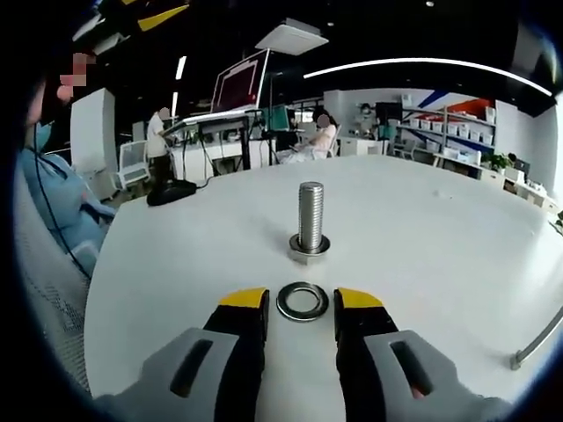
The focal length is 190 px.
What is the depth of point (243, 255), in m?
0.157
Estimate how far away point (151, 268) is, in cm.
12.8
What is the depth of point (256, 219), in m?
0.221
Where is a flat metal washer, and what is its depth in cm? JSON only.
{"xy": [302, 301], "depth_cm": 11.1}
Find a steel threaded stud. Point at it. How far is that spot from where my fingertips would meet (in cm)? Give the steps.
Where the fingertips would meet: pixel (310, 286), depth ~ 12.8 cm
Steel threaded stud: pixel (310, 220), depth ~ 13.7 cm
Ahead = object depth - fingertip depth = 13.7 - 12.8 = 0.9 cm
Right of the fingertips ~ 0.0 cm
Down from the fingertips ~ -4.8 cm
Straight-line distance = sqrt(ahead**2 + right**2 + down**2) = sqrt(0.9**2 + 0.0**2 + (-4.8)**2) = 4.9 cm
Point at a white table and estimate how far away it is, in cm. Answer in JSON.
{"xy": [440, 237], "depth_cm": 16.9}
